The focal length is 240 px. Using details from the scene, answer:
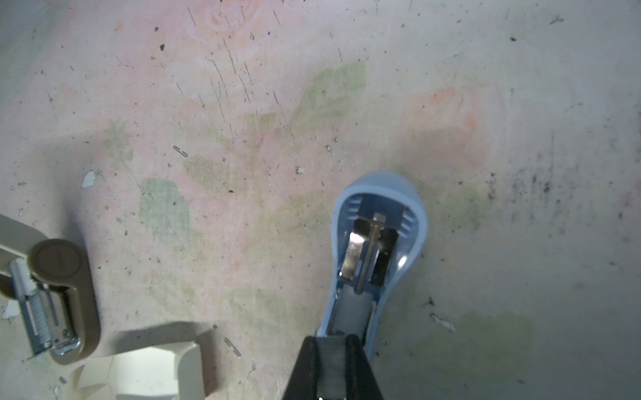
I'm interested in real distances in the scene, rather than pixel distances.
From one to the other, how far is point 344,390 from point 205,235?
0.346 ft

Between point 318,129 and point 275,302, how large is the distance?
0.090 meters

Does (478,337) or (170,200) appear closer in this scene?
(478,337)

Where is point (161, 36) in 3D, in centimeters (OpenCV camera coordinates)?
(-10.7, -10.3, 17.1)

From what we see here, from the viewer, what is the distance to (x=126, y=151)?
16.1cm

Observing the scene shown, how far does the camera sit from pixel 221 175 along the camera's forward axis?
0.142m

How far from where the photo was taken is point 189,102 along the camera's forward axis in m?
0.156

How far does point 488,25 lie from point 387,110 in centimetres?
6.3

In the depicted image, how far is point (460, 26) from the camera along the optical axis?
125mm

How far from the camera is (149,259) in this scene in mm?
144

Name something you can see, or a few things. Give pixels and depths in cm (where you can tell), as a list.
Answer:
- staples (330, 360): 7.7 cm
- blue stapler (385, 182)

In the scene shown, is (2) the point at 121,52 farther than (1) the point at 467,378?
Yes

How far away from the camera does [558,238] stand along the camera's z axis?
0.325ft

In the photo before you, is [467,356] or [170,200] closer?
[467,356]

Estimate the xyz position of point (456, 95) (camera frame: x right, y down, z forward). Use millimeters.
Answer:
(69, -49, 120)

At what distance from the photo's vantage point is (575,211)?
99mm

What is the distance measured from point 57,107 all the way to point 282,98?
173mm

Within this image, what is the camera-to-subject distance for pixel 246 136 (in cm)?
14.3
